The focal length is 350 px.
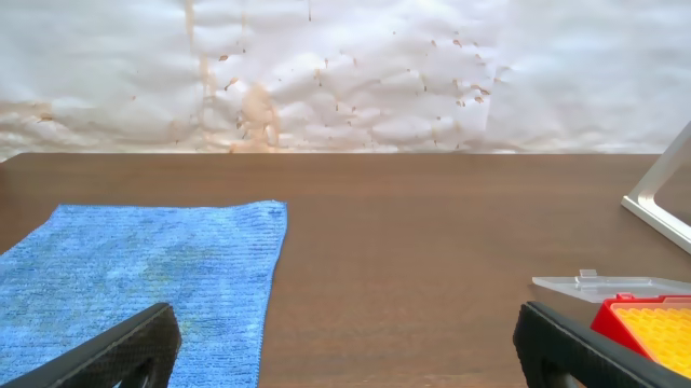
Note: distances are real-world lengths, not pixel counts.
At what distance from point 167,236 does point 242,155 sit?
0.244m

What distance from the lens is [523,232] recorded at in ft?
1.380

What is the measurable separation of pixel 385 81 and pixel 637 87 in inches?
16.81

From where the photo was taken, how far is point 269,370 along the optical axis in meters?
0.264

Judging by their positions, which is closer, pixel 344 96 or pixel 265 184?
pixel 265 184

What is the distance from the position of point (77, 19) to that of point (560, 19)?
0.738m

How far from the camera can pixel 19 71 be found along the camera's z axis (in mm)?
559

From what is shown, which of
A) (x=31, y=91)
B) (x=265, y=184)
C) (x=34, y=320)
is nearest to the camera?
(x=34, y=320)

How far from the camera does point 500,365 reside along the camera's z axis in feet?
0.882

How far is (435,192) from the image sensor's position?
0.504m

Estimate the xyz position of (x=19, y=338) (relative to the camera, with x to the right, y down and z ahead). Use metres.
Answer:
(-0.258, 0.117, 0.282)

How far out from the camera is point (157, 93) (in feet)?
1.885

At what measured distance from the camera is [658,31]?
547 millimetres

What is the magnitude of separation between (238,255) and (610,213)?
1.559 feet

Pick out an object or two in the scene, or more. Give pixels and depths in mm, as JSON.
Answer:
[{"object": "cloth", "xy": [129, 274], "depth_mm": 348}]

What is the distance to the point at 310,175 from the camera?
54.6cm

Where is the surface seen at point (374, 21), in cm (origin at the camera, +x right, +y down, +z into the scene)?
(5.5, -26.6, 53.0)

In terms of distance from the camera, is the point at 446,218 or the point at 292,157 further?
the point at 292,157
